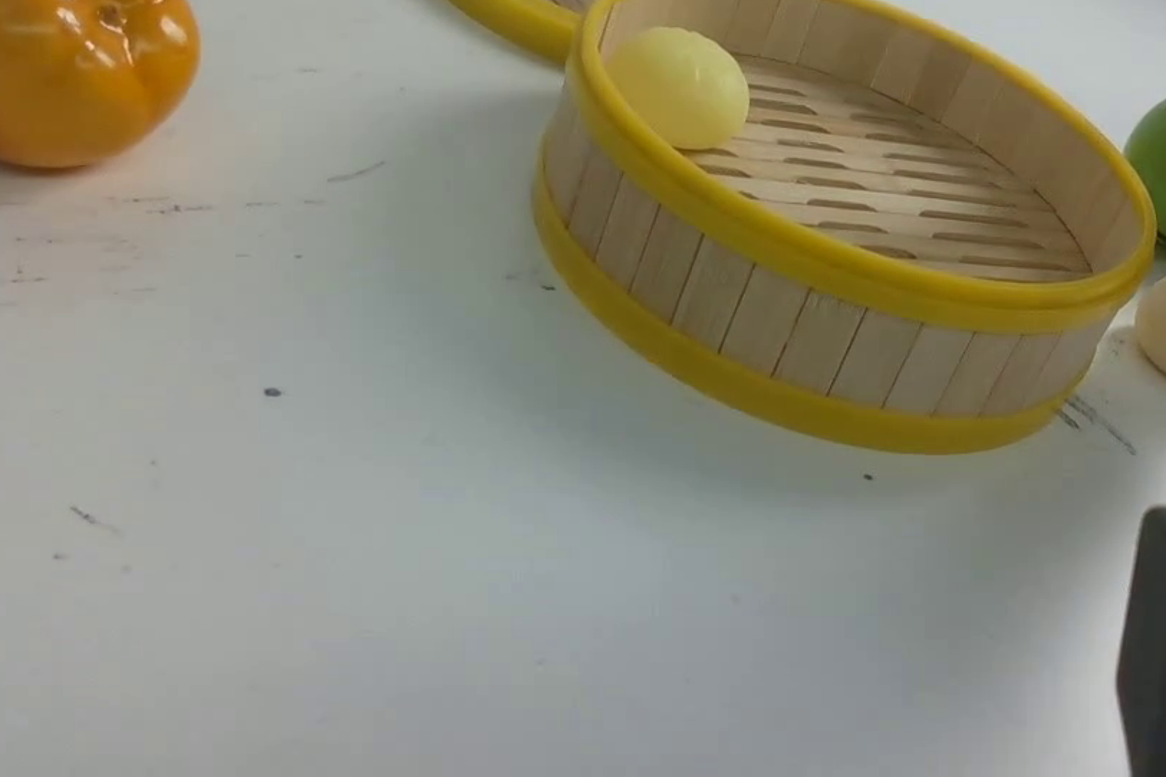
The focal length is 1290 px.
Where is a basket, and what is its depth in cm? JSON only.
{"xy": [873, 264], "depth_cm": 38.0}
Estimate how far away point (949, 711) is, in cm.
34.0
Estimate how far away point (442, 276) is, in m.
0.422
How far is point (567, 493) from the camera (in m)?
0.360
